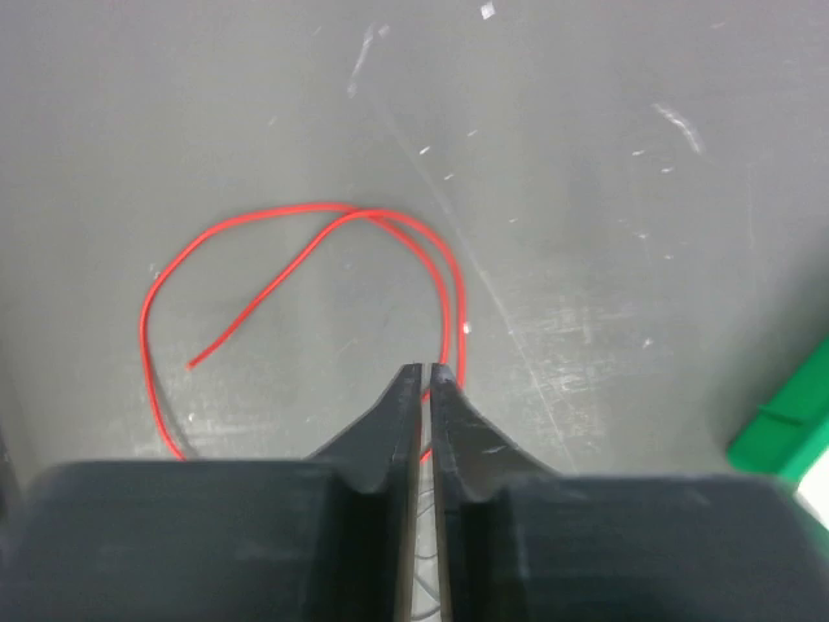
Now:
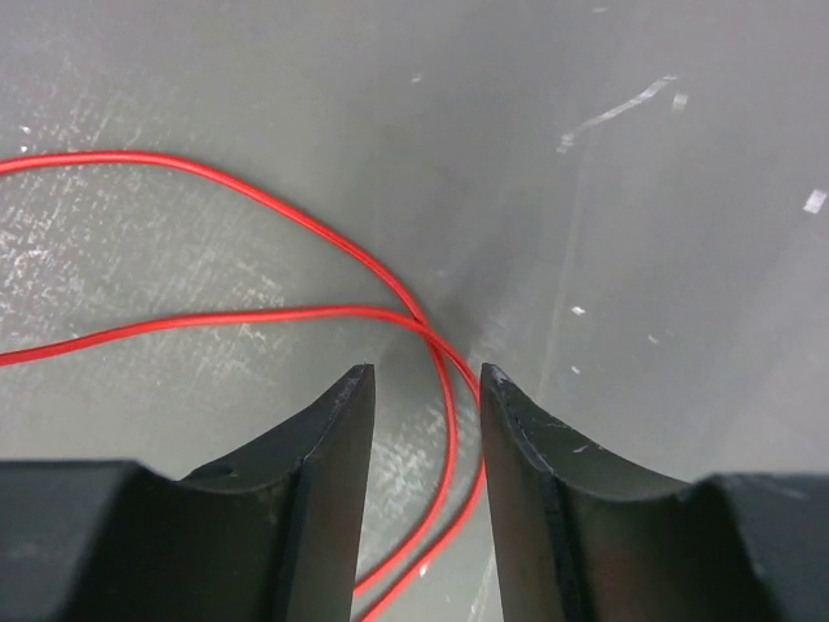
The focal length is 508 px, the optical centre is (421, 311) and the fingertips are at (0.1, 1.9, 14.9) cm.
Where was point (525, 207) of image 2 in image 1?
[359, 129]
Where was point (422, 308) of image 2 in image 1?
[355, 204]
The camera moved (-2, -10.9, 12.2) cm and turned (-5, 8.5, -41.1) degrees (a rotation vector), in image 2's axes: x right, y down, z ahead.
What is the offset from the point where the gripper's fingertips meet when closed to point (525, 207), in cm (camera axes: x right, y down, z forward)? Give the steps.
Match in image 1: (359, 129)
Lens distortion: small
Corrected for the turn = (359, 129) rotated by (5, -8.5, 41.1) degrees = (442, 57)
Shift in y = 57 - 207 = -150 px
Pixels from centre = 57 - 311 = -254 px
Depth = (focal length * move down - pixels from centre * move ahead) / shift = (508 * (-10.9) - (-254) * 12.2) / (-150) = (-5537.2 - (-3098.8)) / (-150) = -2438.4 / (-150) = 16.3 cm
Right of the camera = (x - centre x) * depth / focal length = (525 - 421) * 16.3 / 508 = 3.3 cm
Down from the camera = (y - centre y) * depth / focal length = (207 - 311) * 16.3 / 508 = -3.3 cm
Offset = (right, down, depth) - fingertips = (3.3, -3.3, 16.3) - (0.1, 1.9, 14.9) = (3.2, -5.2, 1.4) cm
Would the fingertips close on that exact spot? no
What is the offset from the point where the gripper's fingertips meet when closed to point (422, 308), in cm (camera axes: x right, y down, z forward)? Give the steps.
Match in image 1: (355, 204)
Lens distortion: small
Corrected for the turn = (355, 204) rotated by (5, -8.5, 41.1) degrees = (388, 113)
Shift in y = 113 - 308 = -195 px
Pixels from centre = 113 - 311 = -198 px
Depth = (focal length * move down - pixels from centre * move ahead) / shift = (508 * (-10.9) - (-198) * 12.2) / (-195) = (-5537.2 - (-2415.6)) / (-195) = -3121.6 / (-195) = 16.0 cm
Right of the camera = (x - centre x) * depth / focal length = (422 - 421) * 16.0 / 508 = 0.0 cm
Down from the camera = (y - centre y) * depth / focal length = (308 - 311) * 16.0 / 508 = -0.1 cm
Offset = (right, down, depth) - fingertips = (0.0, -0.1, 16.0) - (0.1, 1.9, 14.9) = (-0.1, -2.0, 1.1) cm
Would the fingertips close on that exact spot? no
